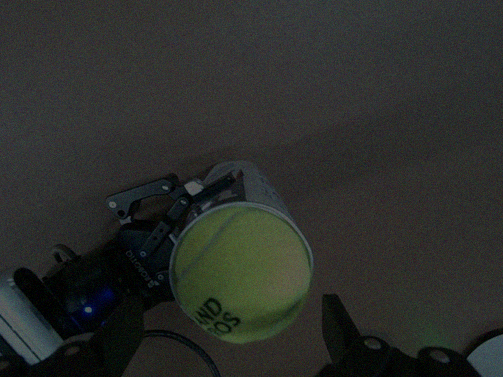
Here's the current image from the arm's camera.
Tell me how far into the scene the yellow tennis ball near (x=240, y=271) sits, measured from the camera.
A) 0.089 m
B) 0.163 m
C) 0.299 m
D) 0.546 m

B)

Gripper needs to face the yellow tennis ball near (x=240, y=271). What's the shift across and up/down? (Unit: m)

0.004 m to the right, then 0.016 m up

